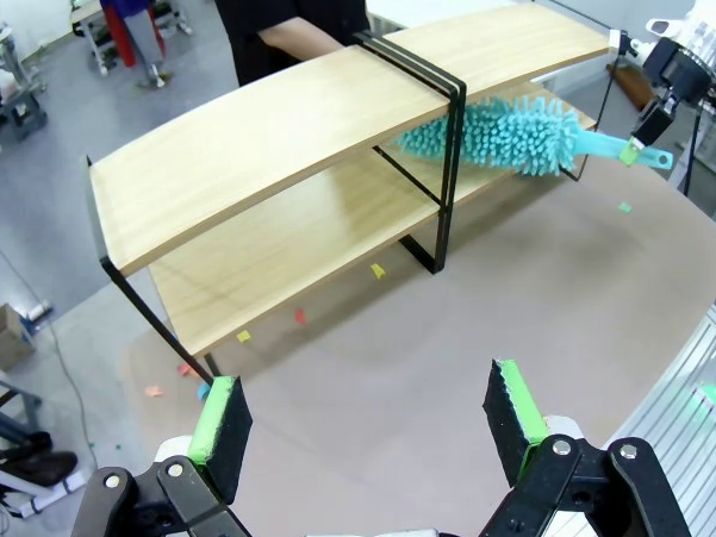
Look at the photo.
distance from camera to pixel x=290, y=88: 19.6 inches
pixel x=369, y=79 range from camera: 19.6 inches
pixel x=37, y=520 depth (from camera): 44.9 inches
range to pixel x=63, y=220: 81.3 inches
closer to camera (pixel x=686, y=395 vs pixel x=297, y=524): Pixel x=297, y=524
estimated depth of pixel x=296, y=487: 21.5 inches
